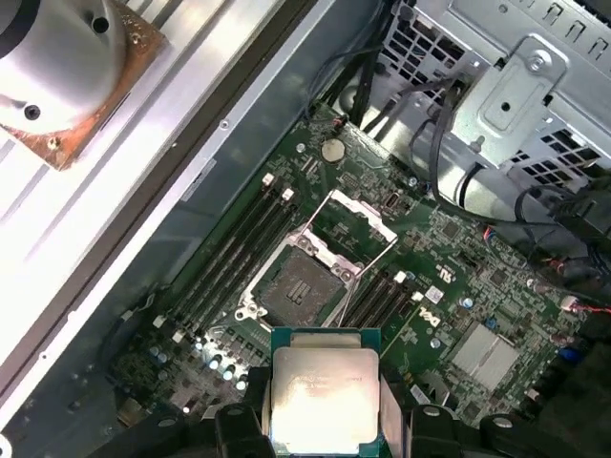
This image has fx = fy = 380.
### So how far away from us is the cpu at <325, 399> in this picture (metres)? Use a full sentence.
The distance between the lens and the cpu at <325, 399> is 0.145 metres.

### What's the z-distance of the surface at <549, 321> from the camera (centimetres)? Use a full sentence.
Seen from the camera, the surface at <549, 321> lies at a depth of 32.7 centimetres.

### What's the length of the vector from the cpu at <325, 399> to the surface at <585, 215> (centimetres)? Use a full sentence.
The distance of the cpu at <325, 399> from the surface at <585, 215> is about 22.8 centimetres.

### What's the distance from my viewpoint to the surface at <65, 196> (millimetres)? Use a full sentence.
Measured from the camera, the surface at <65, 196> is 350 millimetres away.

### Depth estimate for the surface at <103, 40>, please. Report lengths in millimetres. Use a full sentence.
In this image, the depth of the surface at <103, 40> is roughly 313 millimetres.

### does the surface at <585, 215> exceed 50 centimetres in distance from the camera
no

